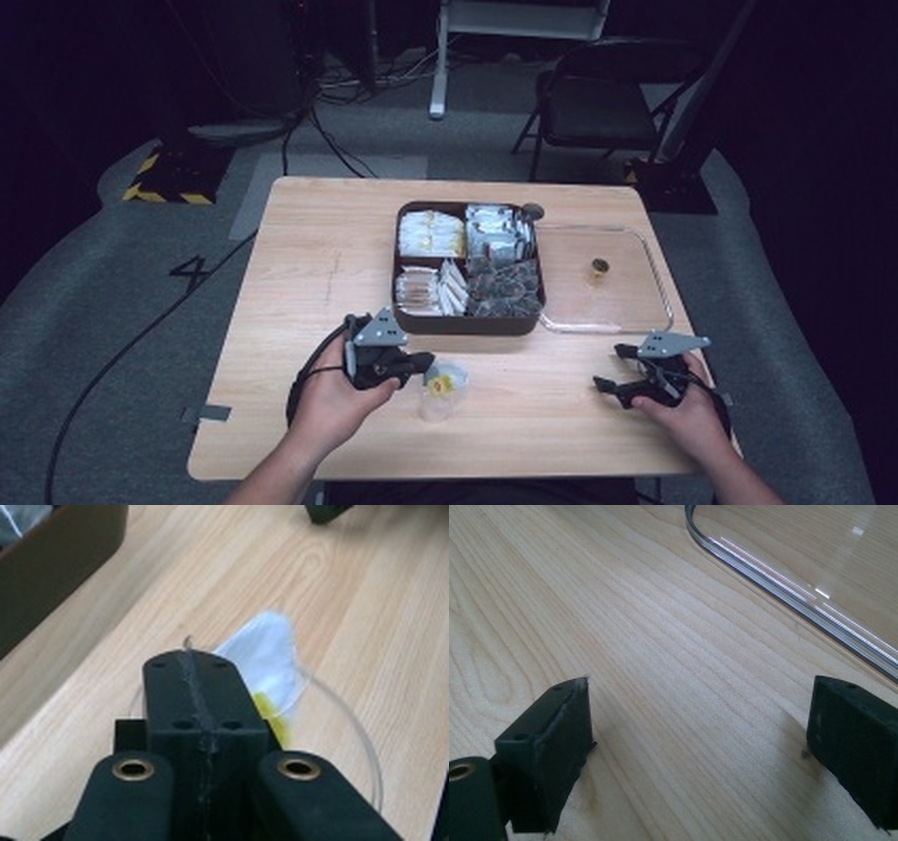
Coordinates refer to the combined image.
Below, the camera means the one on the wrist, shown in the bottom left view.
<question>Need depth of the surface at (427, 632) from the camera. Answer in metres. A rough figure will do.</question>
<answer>It's about 0.33 metres away.</answer>
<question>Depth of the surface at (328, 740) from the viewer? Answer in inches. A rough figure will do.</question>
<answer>I'd say 10 inches.</answer>
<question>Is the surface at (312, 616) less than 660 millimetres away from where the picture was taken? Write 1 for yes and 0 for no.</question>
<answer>1</answer>
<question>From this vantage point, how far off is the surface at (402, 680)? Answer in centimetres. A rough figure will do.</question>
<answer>Around 30 centimetres.</answer>
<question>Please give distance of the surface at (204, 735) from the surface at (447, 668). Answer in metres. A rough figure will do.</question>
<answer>Around 0.27 metres, point to point.</answer>
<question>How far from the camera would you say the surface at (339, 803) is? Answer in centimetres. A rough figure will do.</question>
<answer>Somewhere near 7 centimetres.</answer>
